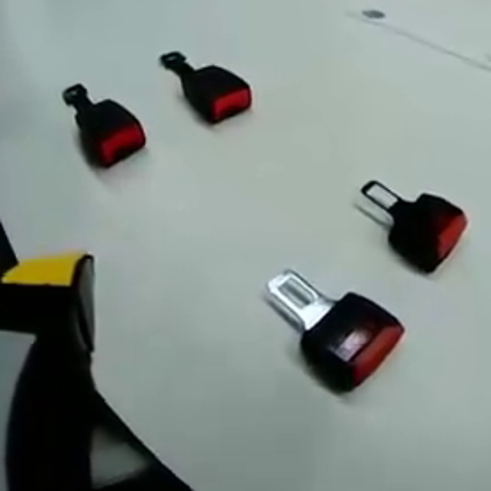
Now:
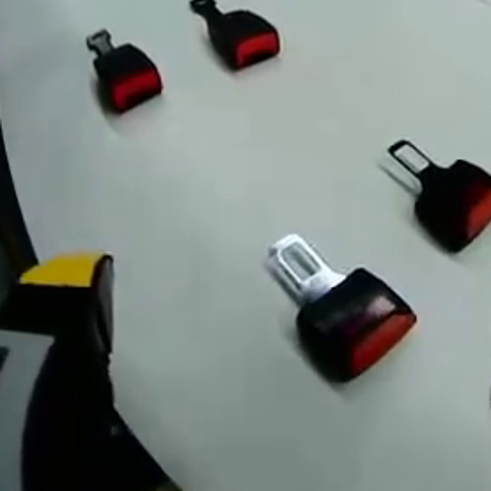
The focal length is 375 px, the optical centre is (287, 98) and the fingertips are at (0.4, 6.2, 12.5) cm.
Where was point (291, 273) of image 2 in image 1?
[289, 304]
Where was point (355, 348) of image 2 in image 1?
[355, 360]
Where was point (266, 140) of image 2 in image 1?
[248, 189]
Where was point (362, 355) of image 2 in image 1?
[362, 366]
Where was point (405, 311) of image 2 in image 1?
[394, 324]
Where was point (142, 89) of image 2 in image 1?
[127, 144]
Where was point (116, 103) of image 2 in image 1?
[103, 158]
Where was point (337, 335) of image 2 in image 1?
[339, 350]
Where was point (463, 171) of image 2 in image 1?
[428, 203]
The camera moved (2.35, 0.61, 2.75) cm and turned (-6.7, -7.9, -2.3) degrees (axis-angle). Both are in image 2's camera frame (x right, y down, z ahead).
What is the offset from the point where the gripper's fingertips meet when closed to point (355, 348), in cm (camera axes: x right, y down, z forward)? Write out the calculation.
Match in image 1: (355, 360)
Lens distortion: noticeable, but triangulation still works here
Without the rotation = (355, 360) rotated by (6.7, 7.9, 2.3) degrees = (394, 310)
Disparity in x = 394 - 355 = 39 px
Pixels from centre = 394 - 287 = 107 px
Depth = (focal length * move right - pixels from centre * move ahead) / disparity = (375 * 2.35 - 107 * 2.75) / 39 = (881.25 - 294.25) / 39 = 587 / 39 = 15.1 cm
Right of the camera: about 3.3 cm
Down from the camera: about 12.2 cm
Offset = (right, down, depth) - fingertips = (3.3, 12.2, 15.1) - (0.4, 6.2, 12.5) = (2.9, 6.0, 2.6) cm
Would closing now pinch that exact spot? no
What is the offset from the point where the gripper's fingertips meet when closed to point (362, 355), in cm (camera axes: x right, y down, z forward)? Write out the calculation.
Match in image 1: (362, 366)
Lens distortion: too large to triangulate
Depth by eye: about 14.5 cm
Right of the camera: about 3.6 cm
Down from the camera: about 12.2 cm
Offset = (right, down, depth) - fingertips = (3.6, 12.2, 14.5) - (0.4, 6.2, 12.5) = (3.2, 6.0, 2.0) cm
Would closing now pinch that exact spot? no
